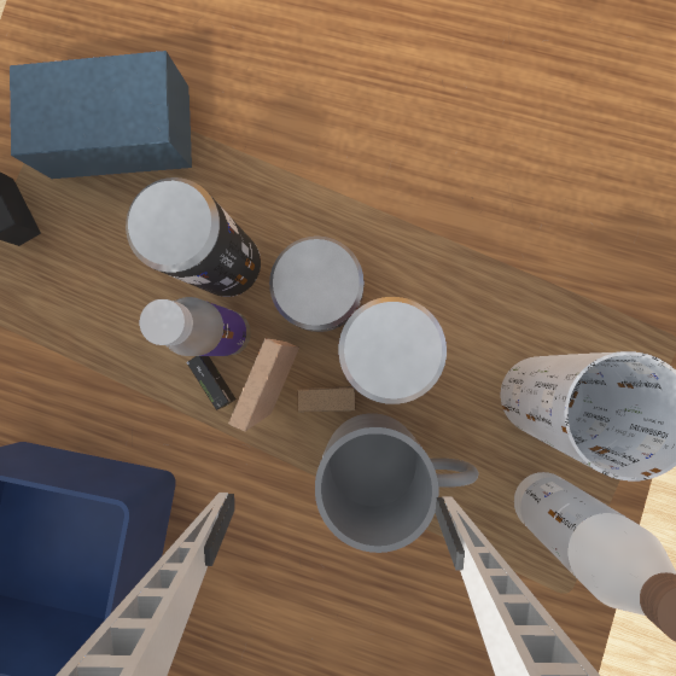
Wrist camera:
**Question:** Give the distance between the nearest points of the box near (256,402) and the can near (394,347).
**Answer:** 0.043 meters

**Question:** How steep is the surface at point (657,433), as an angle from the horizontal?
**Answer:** 89 degrees

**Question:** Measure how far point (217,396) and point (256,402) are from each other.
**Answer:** 0.085 meters

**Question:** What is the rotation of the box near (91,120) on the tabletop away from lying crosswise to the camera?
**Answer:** 3 degrees

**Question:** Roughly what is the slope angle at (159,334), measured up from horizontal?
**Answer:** 0 degrees

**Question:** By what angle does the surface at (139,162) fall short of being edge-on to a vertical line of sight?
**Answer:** 0 degrees

